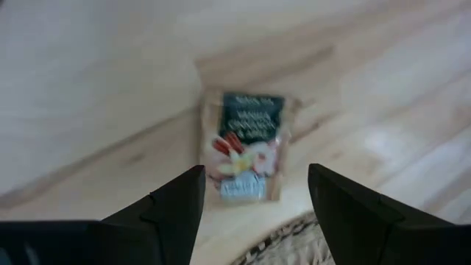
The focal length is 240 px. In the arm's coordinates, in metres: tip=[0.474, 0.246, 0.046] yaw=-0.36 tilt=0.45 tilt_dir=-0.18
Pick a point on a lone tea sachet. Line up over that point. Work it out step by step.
Lone tea sachet: at (243, 145)
Where the gripper would land: (228, 152)
Gap right in the picture: about 0.010 m
Gap up in the picture: about 0.003 m
Picture right, in the arm's axes = (cos(yaw), sin(yaw)) = (cos(-0.36), sin(-0.36)) = (0.936, -0.352)
Picture up, in the arm's axes = (-sin(yaw), cos(yaw)) = (0.352, 0.936)
Move = gap right * picture right + gap up * picture up = 0.010 * (0.936, -0.352) + 0.003 * (0.352, 0.936) = (0.010, -0.001) m
Target = tip + move = (0.474, 0.246) + (0.010, -0.001) = (0.484, 0.245) m
Length of the move = sqrt(0.010^2 + (-0.001)^2) = 0.010 m
Lined up to begin with (within 0.02 m)? 0.010 < 0.02, so yes
